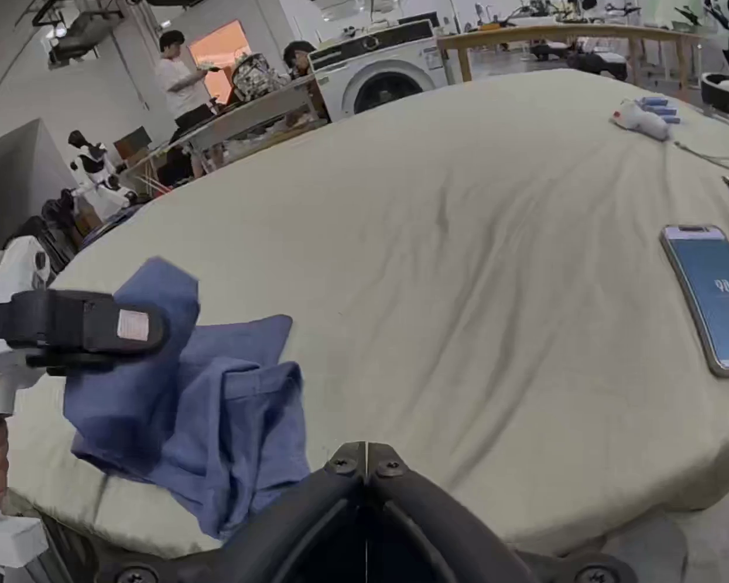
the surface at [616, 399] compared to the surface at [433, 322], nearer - the surface at [616, 399]
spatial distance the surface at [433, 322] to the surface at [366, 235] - 162 mm
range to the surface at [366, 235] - 380 mm
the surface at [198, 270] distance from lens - 469 mm
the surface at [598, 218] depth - 276 mm
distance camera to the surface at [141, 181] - 3924 mm
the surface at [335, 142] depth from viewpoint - 775 mm
